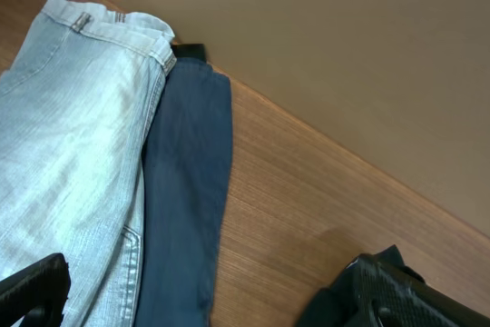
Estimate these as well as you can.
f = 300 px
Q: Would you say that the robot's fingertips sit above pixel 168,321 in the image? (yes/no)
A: yes
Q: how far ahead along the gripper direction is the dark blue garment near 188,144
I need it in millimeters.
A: around 267 mm
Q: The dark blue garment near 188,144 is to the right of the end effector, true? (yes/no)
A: no
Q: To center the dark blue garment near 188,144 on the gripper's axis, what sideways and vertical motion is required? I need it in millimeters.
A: 31 mm to the left / 67 mm down
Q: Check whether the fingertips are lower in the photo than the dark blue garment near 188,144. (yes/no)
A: yes
